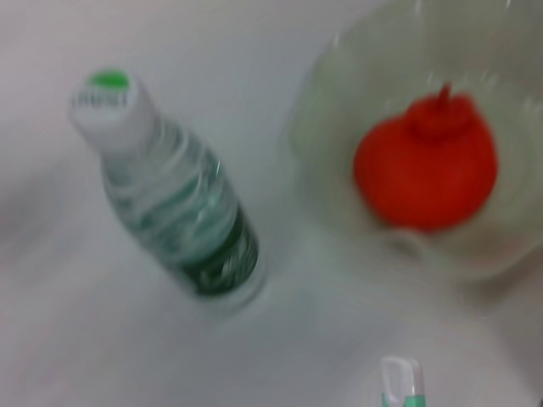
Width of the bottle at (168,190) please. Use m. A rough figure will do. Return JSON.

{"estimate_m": 0.06}

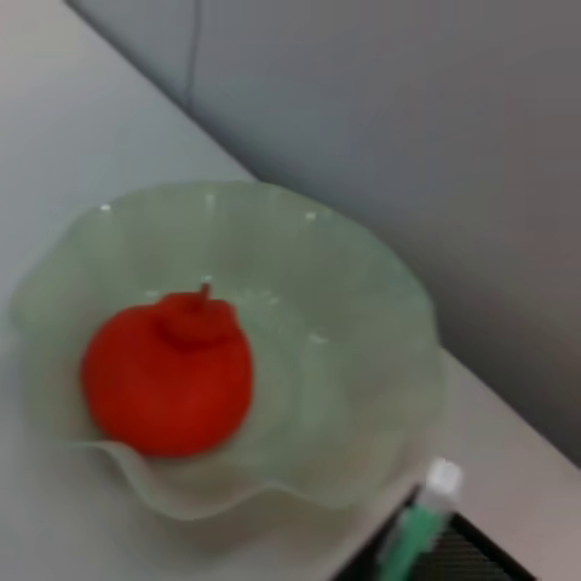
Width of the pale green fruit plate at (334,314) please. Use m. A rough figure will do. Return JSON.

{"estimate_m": 0.21}

